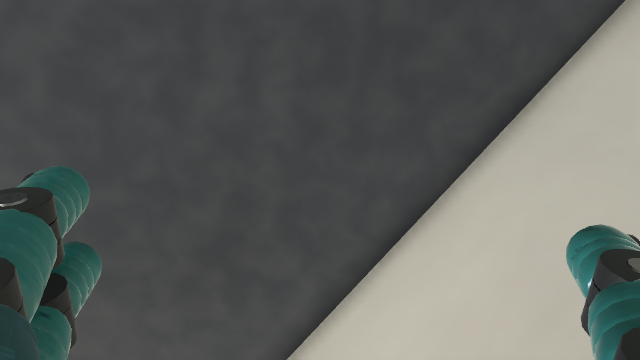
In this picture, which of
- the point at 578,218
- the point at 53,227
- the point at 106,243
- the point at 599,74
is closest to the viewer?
the point at 53,227

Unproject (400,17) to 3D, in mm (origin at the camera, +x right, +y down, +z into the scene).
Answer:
(93, -187, 517)

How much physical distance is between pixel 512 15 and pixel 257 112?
1.056 feet

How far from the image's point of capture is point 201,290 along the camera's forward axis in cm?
61.0

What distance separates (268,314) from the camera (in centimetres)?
63.4

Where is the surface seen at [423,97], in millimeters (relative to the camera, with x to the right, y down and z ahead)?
(127, -101, 552)

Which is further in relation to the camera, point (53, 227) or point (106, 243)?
point (106, 243)

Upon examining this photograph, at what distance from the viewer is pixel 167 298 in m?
0.609

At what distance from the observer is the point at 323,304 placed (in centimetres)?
63.7

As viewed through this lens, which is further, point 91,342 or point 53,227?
point 91,342

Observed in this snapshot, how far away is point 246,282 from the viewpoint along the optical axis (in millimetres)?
613

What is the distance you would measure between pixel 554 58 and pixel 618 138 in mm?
175

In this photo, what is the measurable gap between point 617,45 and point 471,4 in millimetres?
165

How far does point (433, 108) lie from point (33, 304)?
0.527 m

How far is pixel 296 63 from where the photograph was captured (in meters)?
0.523

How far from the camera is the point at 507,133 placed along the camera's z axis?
56.4 cm

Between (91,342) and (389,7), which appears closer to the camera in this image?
(389,7)

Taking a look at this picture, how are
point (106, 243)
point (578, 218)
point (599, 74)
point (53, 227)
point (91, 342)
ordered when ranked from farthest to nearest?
point (91, 342) > point (106, 243) > point (599, 74) > point (578, 218) > point (53, 227)

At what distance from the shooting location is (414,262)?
555mm

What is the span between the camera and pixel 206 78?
0.518 meters

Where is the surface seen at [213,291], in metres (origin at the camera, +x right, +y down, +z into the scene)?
(-0.145, 0.152, 0.612)

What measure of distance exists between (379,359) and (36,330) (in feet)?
1.486

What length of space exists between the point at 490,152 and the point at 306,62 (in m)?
0.257
